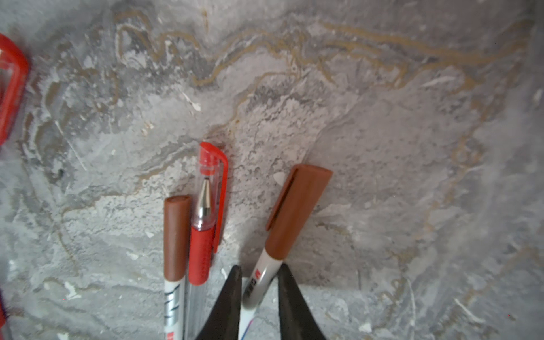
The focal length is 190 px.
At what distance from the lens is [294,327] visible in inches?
2.40

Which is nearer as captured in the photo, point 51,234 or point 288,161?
point 288,161

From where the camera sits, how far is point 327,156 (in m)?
0.081

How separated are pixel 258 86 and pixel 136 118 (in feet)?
0.198

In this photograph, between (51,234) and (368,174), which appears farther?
(51,234)

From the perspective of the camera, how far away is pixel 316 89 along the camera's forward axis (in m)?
0.076

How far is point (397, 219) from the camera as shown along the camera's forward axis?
8.3 cm

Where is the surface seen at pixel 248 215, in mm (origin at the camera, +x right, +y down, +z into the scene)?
(-7, 22, 94)

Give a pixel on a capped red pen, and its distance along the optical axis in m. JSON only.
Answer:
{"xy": [206, 224], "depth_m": 0.089}

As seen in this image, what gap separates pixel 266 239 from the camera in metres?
0.095

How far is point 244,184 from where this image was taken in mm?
90

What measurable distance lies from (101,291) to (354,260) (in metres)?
0.155

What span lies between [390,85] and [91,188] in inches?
5.95

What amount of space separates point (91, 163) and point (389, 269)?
0.516 feet

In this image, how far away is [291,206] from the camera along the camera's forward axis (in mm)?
81

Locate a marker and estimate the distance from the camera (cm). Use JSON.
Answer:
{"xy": [255, 289], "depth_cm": 7.4}

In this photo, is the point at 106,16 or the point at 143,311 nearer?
the point at 106,16

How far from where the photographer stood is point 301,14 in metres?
0.071

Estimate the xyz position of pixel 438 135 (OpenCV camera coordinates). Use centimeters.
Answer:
(6.9, -1.2, 7.3)
